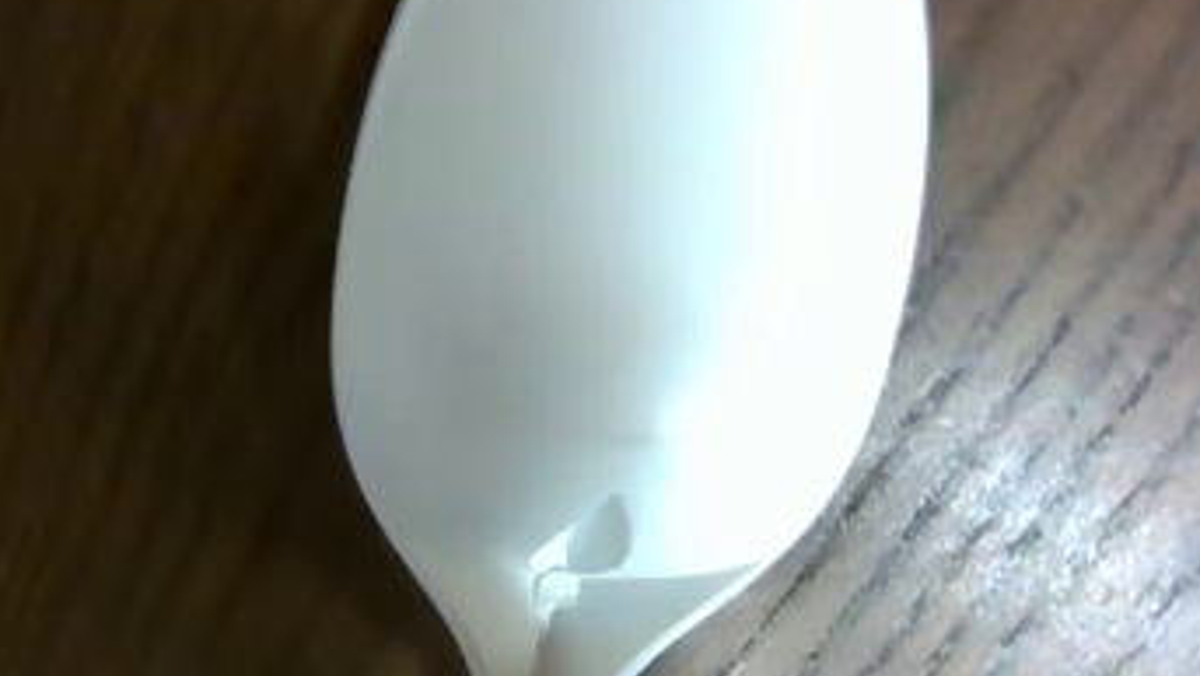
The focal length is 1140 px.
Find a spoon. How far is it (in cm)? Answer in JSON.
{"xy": [641, 162], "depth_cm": 6.8}
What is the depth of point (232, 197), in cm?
7.4
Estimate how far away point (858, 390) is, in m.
0.074
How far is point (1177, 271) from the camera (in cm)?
7.7
